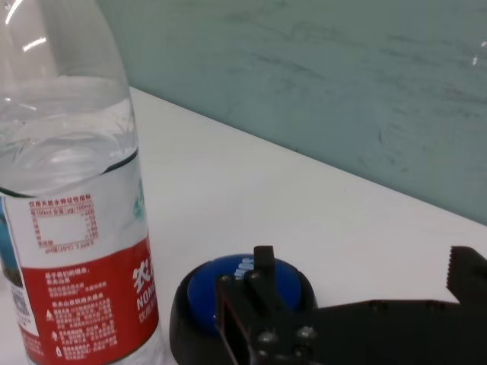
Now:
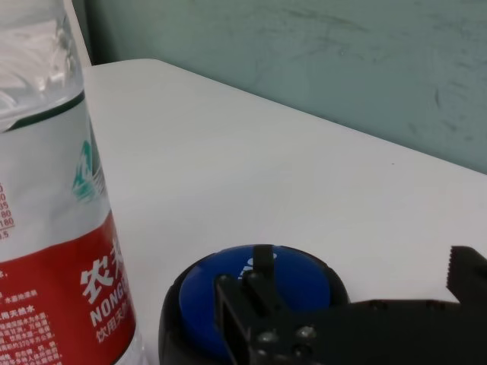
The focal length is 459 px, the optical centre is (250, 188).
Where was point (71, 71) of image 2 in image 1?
[133, 133]
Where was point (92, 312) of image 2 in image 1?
[138, 300]
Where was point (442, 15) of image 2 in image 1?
[384, 71]
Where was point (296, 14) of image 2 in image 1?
[263, 59]
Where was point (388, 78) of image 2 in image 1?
[341, 118]
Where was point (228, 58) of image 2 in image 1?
[200, 91]
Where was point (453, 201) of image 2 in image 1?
[391, 220]
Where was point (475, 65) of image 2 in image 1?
[409, 112]
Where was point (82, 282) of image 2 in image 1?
[133, 277]
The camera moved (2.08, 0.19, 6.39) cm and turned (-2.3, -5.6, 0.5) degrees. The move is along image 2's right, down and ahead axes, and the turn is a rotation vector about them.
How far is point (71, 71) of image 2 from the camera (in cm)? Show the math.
Match in image 1: (133, 133)
Lens distortion: small
Corrected for the turn = (133, 133) rotated by (2.3, 5.6, -0.5) degrees = (179, 116)
Parallax in x = 179 - 71 = 108 px
Pixels from centre = 179 - 250 = -71 px
Depth = (focal length * move right - pixels from centre * move ahead) / parallax = (459 * 2.08 - (-71) * 6.39) / 108 = (954.72 - (-453.69)) / 108 = 1408.41 / 108 = 13.0 cm
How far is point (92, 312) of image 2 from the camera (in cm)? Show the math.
Match in image 1: (138, 300)
Lens distortion: small
Corrected for the turn = (138, 300) rotated by (2.3, 5.6, -0.5) degrees = (186, 280)
Parallax in x = 186 - 92 = 94 px
Pixels from centre = 186 - 250 = -64 px
Depth = (focal length * move right - pixels from centre * move ahead) / parallax = (459 * 2.08 - (-64) * 6.39) / 94 = (954.72 - (-408.96)) / 94 = 1363.68 / 94 = 14.5 cm
